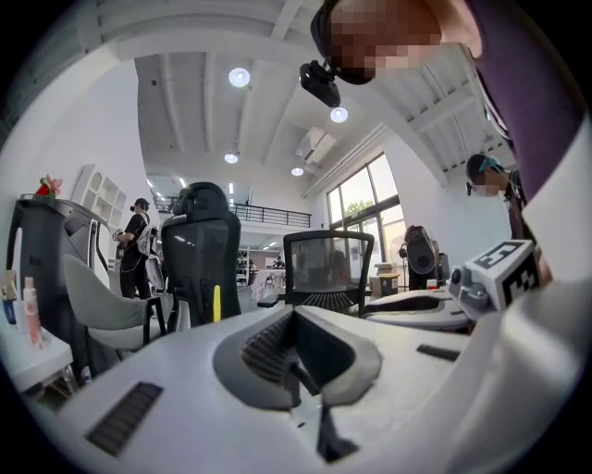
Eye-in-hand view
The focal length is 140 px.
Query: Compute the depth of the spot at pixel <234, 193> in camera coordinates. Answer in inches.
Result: 217.9 in
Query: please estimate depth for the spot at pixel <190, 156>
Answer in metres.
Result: 4.577 m
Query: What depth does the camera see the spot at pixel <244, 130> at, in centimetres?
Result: 427.3 cm
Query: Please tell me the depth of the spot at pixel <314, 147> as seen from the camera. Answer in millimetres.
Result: 4231 mm
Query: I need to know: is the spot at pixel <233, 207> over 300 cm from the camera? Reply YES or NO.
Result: YES
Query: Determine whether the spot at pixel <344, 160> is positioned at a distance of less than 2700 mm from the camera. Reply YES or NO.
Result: NO
